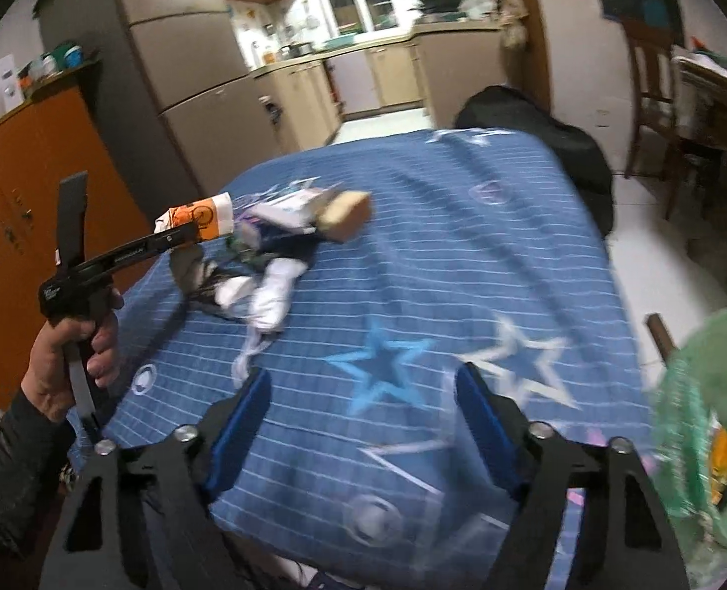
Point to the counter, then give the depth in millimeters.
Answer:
(461,245), 253 millimeters

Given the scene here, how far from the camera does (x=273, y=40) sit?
232.2cm

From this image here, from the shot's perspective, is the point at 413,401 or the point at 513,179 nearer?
the point at 413,401

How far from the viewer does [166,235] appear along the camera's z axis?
0.757 feet

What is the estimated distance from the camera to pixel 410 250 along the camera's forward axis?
264mm

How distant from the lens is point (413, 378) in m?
0.18

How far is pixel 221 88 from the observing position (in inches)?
34.47

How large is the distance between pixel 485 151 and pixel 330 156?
0.26m

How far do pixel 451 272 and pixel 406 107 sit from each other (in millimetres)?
3130

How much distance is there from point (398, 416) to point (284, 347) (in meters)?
0.10

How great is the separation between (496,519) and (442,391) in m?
0.08

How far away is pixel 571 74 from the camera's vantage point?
878 millimetres

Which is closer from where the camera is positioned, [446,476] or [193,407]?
[446,476]

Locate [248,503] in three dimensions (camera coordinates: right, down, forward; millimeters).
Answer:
(-70, 127, 144)

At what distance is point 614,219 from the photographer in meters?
0.92

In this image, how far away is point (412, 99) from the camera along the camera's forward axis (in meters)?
2.63

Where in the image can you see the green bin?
[709, 413]

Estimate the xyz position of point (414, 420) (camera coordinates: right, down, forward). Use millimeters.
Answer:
(29, 71, 162)

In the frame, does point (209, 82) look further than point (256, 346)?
Yes
